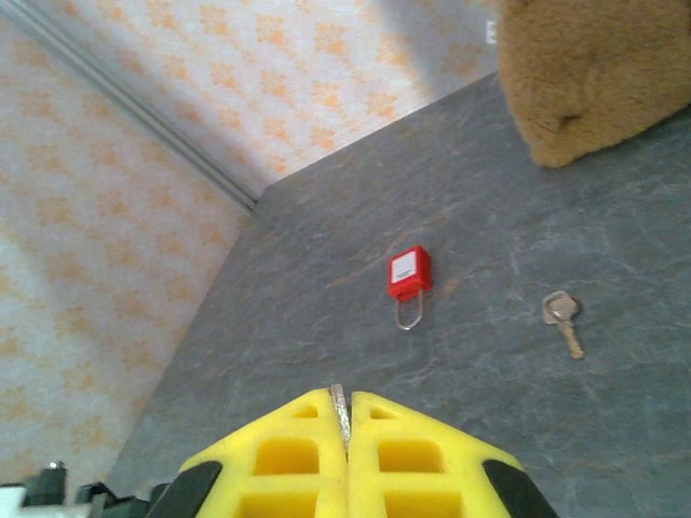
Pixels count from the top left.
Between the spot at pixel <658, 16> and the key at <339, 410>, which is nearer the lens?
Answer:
The key at <339, 410>
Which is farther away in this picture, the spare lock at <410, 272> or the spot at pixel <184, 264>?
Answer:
The spot at pixel <184, 264>
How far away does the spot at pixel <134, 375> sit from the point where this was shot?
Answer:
Roughly 29.3 inches
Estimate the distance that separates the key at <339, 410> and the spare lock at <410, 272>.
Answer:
Roughly 12.9 inches
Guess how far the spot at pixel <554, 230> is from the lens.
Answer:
Roughly 13.6 inches
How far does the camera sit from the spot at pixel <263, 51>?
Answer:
Roughly 25.8 inches
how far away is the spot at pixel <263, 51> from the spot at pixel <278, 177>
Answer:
Roughly 11.3 inches
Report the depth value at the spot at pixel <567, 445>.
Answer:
Roughly 9.7 inches
